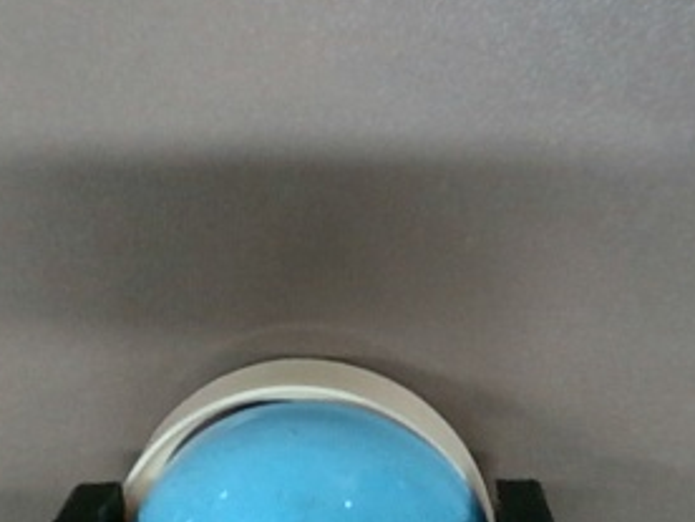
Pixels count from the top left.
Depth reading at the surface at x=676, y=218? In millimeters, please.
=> 161
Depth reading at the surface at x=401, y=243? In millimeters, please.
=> 166
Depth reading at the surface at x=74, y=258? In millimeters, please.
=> 172
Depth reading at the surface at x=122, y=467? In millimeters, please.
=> 179
